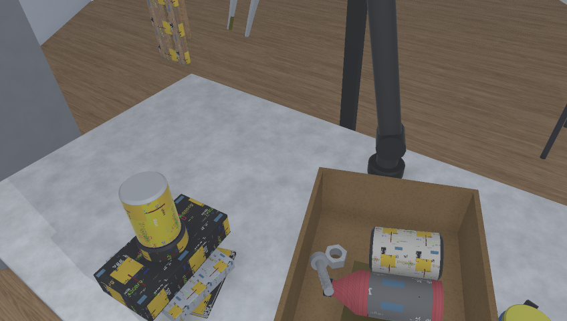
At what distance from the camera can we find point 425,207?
0.771 m

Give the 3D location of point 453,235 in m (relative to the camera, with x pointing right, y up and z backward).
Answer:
(0.346, -0.152, -0.789)

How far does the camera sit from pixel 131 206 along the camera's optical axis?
577 millimetres

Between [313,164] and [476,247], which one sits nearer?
[476,247]

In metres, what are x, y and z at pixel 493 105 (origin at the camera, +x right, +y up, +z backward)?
(1.334, 0.350, -2.464)

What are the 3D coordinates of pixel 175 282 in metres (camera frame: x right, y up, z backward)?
(-0.184, -0.207, -0.660)

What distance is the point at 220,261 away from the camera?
2.373 feet

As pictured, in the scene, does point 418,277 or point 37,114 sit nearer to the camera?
point 418,277

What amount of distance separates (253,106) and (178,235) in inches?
24.14

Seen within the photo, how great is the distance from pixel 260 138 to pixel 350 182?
363 mm

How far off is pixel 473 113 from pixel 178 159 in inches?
79.97

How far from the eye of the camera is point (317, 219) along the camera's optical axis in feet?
2.629

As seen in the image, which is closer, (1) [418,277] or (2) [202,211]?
(1) [418,277]

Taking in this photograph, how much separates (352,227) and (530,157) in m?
1.727

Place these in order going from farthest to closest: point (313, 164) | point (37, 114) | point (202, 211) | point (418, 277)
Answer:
point (37, 114), point (313, 164), point (202, 211), point (418, 277)

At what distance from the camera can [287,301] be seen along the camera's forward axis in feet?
1.915

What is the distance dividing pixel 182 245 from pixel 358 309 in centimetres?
31.0

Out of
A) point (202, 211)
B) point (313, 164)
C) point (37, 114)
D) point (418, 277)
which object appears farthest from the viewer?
point (37, 114)

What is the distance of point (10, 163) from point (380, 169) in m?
1.437

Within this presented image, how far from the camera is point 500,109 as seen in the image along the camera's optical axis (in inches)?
95.54

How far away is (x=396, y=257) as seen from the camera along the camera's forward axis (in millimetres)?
605

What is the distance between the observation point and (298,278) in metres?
0.658

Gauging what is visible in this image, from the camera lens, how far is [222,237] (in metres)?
0.755
